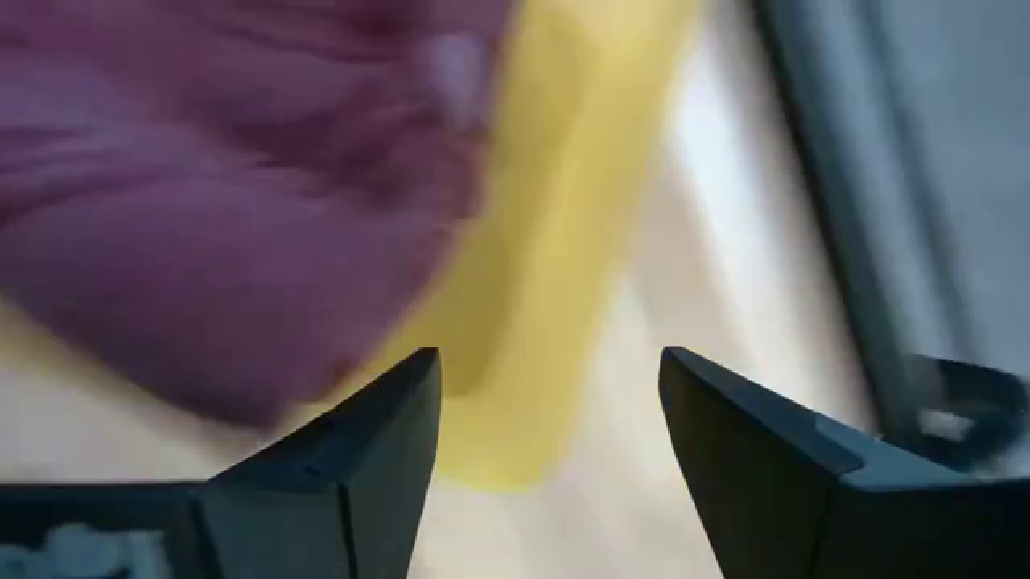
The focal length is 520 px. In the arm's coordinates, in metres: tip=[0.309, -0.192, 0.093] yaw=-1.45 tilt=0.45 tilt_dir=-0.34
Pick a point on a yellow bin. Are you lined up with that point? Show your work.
Yellow bin: pixel (547, 242)
Spot straight below the gripper: (487, 347)
Gap right in the image ≈ 0.026 m
Gap up in the image ≈ 0.044 m
Image right, in the arm's axes = (cos(yaw), sin(yaw)) = (cos(-1.45), sin(-1.45)) = (0.121, -0.993)
Image up, in the arm's axes = (-sin(yaw), cos(yaw)) = (0.993, 0.121)
Move = gap right * image right + gap up * image up = 0.026 * (0.121, -0.993) + 0.044 * (0.993, 0.121) = (0.047, -0.020) m
New position = tip + move = (0.309, -0.192) + (0.047, -0.020) = (0.356, -0.212) m
Length of the move = sqrt(0.047^2 + (-0.020)^2) = 0.051 m
Lined up (within 0.02 m)? 0.051 >= 0.02, so no
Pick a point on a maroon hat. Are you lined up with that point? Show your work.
Maroon hat: pixel (210, 192)
Spot straight below the gripper: (487, 347)
Gap right in the image ≈ -0.099 m
Gap up in the image ≈ 0.055 m
Image right, in the arm's axes = (cos(yaw), sin(yaw)) = (cos(-1.45), sin(-1.45)) = (0.121, -0.993)
Image up, in the arm's axes = (-sin(yaw), cos(yaw)) = (0.993, 0.121)
Move = gap right * image right + gap up * image up = -0.099 * (0.121, -0.993) + 0.055 * (0.993, 0.121) = (0.043, 0.105) m
New position = tip + move = (0.309, -0.192) + (0.043, 0.105) = (0.352, -0.087) m
Length of the move = sqrt(0.043^2 + 0.105^2) = 0.113 m
Lined up (within 0.02 m)? 0.113 >= 0.02, so no
